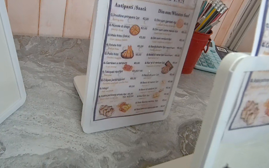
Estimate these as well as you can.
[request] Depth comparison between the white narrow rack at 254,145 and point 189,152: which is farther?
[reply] point 189,152
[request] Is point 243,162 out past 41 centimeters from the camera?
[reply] no
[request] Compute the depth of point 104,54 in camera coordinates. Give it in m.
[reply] 0.266
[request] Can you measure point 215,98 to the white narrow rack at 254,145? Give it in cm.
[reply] 7.7
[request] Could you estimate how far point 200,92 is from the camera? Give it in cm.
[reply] 50.4
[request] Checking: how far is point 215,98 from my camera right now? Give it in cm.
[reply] 13.7
